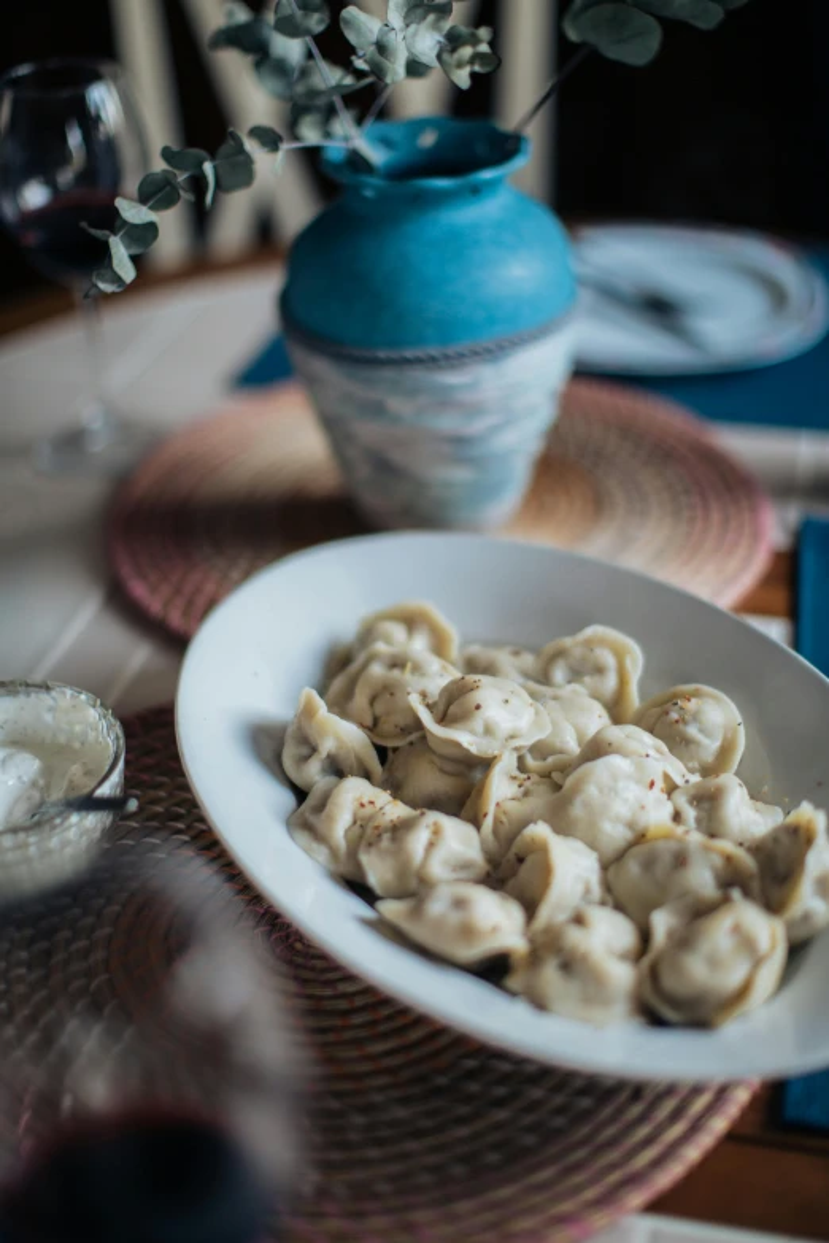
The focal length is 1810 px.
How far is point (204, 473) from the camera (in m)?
1.139
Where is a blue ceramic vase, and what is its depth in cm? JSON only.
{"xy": [434, 323], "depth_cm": 95.8}
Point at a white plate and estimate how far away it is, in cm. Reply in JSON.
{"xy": [715, 294], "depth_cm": 127.4}
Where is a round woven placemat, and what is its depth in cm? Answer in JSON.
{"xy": [300, 499], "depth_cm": 111.3}
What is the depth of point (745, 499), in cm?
108.4
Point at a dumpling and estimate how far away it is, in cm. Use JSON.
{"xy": [678, 872], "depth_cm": 74.8}
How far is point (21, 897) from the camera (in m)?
0.787
